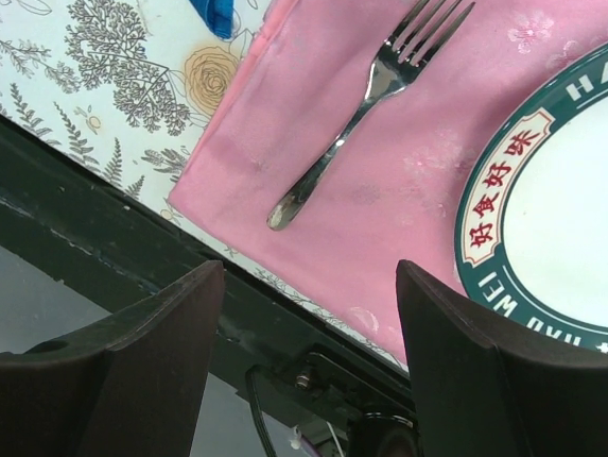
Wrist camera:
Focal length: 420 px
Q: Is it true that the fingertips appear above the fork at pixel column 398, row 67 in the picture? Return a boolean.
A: false
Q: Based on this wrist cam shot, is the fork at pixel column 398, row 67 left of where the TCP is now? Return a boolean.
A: false
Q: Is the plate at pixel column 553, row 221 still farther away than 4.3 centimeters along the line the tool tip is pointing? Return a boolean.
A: true
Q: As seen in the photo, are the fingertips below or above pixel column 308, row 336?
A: above
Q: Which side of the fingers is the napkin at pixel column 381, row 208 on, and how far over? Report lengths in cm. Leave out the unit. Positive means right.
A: 4.1
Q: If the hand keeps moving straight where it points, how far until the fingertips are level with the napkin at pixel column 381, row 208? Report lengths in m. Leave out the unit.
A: 0.077
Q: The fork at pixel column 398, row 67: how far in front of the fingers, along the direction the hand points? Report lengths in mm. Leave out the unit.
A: 99
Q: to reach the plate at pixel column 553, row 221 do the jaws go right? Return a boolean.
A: true
